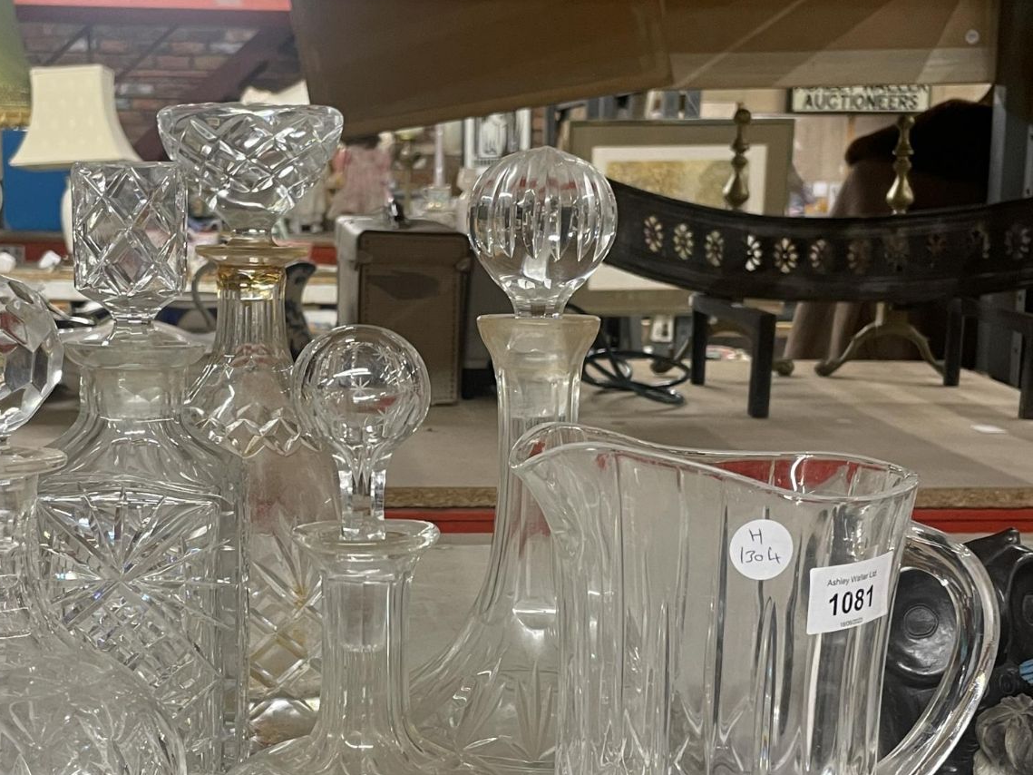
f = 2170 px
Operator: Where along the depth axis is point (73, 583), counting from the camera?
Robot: approx. 1004 millimeters
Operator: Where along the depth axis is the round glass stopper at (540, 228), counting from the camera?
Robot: approx. 986 millimeters
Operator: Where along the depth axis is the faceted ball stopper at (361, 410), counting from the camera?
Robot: approx. 930 millimeters
